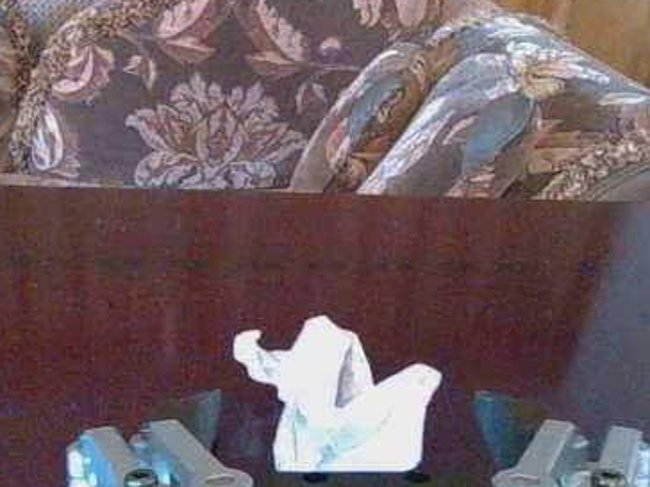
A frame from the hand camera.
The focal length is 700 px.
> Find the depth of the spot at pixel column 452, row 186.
Around 75.0 cm.
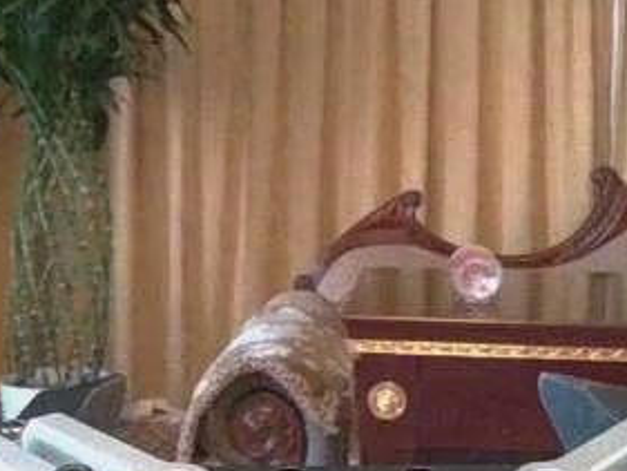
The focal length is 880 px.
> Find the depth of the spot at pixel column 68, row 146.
Around 252.9 cm.
